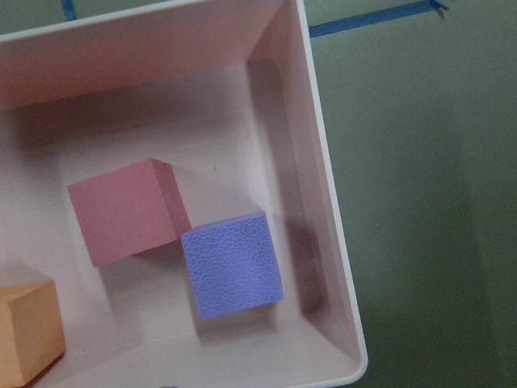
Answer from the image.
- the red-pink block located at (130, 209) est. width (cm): 7.8
